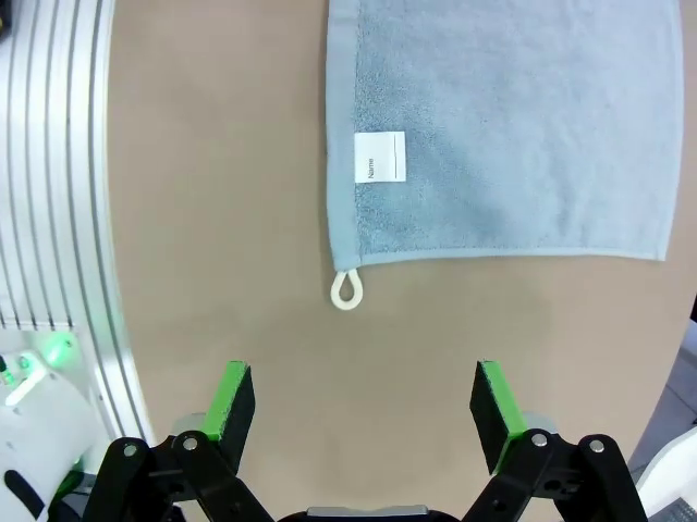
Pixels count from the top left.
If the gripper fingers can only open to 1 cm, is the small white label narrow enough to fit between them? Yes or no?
no
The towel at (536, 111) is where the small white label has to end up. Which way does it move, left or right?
right
